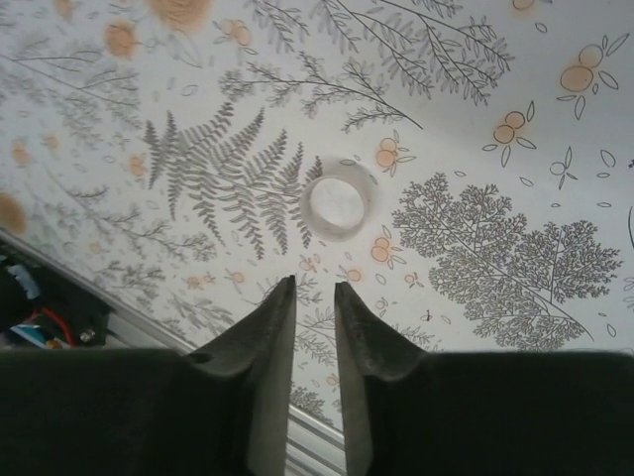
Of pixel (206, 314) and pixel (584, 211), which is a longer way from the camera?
The farther one is pixel (206, 314).
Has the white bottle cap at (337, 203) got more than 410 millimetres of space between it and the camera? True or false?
false
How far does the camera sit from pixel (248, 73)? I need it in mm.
Depth: 226 millimetres.
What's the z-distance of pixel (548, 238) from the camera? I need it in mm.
208 millimetres, roughly.
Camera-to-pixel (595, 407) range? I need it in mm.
Roughly 32 millimetres from the viewpoint.
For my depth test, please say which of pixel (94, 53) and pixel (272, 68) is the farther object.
Pixel (94, 53) is the more distant one.
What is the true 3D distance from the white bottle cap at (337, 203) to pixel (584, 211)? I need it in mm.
It's about 132 millimetres.
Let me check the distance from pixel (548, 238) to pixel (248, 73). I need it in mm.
It's about 191 millimetres.
